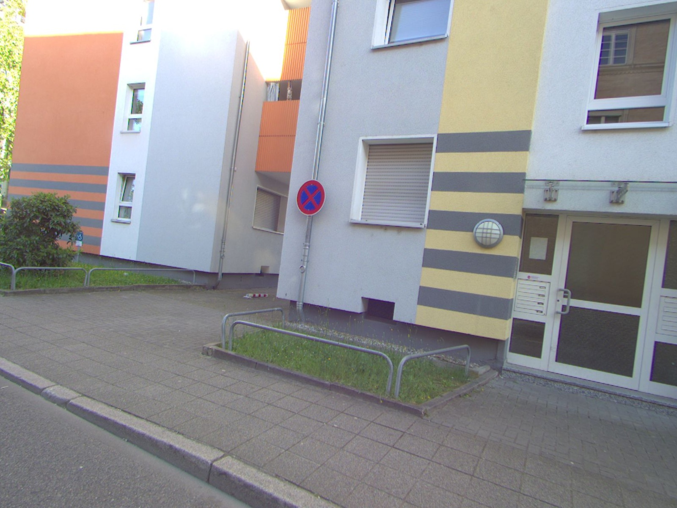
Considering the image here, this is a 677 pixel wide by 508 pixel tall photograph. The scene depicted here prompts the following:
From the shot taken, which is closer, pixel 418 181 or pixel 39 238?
pixel 418 181

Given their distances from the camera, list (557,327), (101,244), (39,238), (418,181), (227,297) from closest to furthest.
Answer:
(557,327) < (418,181) < (39,238) < (227,297) < (101,244)

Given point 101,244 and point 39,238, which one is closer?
point 39,238

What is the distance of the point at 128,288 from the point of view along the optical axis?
9.66m

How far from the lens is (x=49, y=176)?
14.5m

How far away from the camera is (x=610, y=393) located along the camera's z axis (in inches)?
210

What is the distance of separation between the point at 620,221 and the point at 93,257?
14426 millimetres

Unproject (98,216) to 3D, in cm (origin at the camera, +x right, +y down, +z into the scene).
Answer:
(-796, -121, 1343)

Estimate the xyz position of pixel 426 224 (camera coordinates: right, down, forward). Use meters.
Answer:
(1.32, -0.43, 6.43)

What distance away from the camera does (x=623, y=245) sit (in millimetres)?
7087

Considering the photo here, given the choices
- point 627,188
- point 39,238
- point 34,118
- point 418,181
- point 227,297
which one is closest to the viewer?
point 627,188

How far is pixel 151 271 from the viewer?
12.5 metres

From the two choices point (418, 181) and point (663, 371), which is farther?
point (418, 181)

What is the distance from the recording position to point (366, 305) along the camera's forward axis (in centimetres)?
694

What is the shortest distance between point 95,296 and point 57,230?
5.36 feet

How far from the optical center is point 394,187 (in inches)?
275

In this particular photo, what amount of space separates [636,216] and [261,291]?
1032 cm

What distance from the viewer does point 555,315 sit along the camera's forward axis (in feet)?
19.5

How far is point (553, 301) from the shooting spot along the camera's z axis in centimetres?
600

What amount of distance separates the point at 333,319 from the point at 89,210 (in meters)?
10.8

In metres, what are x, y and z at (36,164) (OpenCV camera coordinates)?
(-11.11, -3.17, 14.78)

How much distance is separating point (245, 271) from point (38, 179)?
8724mm

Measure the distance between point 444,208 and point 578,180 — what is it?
1693 mm
